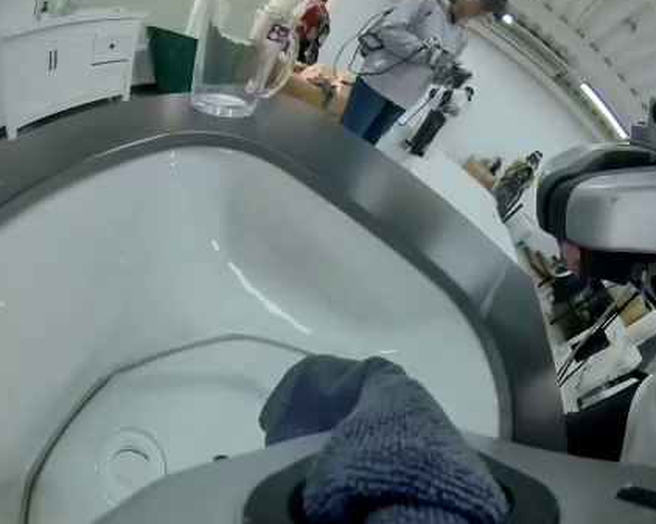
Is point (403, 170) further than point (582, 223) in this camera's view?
Yes

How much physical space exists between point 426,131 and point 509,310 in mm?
3858

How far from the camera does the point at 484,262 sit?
0.224 meters

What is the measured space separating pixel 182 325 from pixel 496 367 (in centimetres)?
26.4

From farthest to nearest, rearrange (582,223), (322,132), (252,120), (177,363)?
(322,132) > (252,120) > (177,363) > (582,223)

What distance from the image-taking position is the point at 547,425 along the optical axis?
0.097 metres

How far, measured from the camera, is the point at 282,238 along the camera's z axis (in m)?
0.216

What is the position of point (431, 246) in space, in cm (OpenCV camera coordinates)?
(8.9, -1.6, 19.3)

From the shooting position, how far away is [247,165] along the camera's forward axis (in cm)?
20.7

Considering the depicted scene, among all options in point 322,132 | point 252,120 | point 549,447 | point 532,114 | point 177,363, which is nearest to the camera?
point 549,447

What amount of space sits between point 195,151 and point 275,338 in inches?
6.83

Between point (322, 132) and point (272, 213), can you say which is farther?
point (322, 132)

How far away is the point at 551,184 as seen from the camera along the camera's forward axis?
0.217ft

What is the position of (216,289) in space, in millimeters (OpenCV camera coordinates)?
(-106, 23, 223)

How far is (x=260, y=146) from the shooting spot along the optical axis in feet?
0.665

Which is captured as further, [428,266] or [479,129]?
[479,129]

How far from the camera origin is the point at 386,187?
0.242 m

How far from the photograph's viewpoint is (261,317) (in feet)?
0.717

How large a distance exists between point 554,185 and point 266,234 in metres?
0.208

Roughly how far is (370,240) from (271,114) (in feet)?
0.649

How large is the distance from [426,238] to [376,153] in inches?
6.85

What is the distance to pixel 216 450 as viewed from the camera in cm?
15.3

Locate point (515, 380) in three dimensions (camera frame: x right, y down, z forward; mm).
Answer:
(133, 83, 119)
